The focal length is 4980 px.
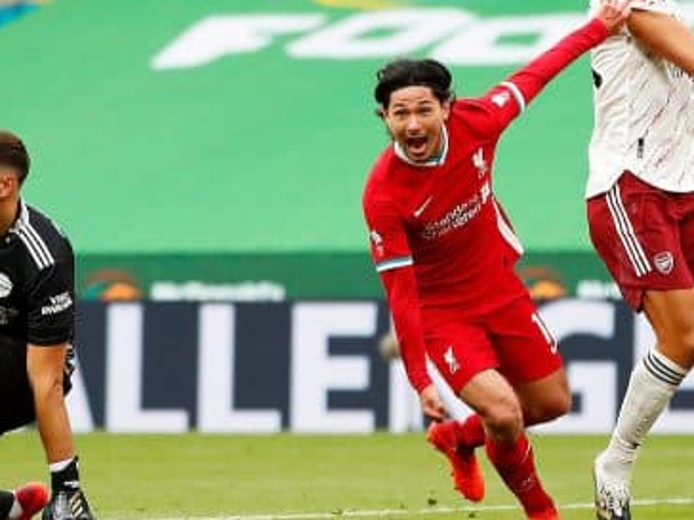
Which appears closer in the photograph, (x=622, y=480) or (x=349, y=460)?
(x=622, y=480)

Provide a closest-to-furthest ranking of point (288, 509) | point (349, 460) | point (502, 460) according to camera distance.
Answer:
point (502, 460)
point (288, 509)
point (349, 460)

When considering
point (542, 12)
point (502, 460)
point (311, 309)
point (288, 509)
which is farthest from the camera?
point (542, 12)

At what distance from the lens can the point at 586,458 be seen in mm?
32120

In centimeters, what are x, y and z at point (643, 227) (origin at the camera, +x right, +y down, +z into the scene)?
(118, -13, 1976)

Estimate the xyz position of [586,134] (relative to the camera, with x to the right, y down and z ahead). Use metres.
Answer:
(2.26, -1.19, 47.05)

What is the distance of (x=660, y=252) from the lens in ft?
64.4

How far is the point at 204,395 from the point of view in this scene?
38935mm

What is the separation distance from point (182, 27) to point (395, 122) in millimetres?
36664

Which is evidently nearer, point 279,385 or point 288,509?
point 288,509

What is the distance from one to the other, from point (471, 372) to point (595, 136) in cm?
116

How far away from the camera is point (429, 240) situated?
66.0ft

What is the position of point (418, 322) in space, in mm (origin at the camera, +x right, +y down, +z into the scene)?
(275, 242, 19162)

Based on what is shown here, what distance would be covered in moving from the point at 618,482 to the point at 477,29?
32.8 metres

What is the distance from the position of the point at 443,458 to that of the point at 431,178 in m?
12.4

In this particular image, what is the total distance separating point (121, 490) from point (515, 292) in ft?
21.3

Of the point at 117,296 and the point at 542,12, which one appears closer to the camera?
the point at 117,296

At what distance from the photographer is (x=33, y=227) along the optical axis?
19737 millimetres

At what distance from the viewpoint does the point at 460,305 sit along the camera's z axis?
2030cm

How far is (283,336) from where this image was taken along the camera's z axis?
38.7 meters

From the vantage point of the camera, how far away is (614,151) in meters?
20.1

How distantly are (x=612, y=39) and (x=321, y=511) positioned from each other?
3.75 meters

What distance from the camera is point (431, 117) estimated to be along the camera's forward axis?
19.5 metres
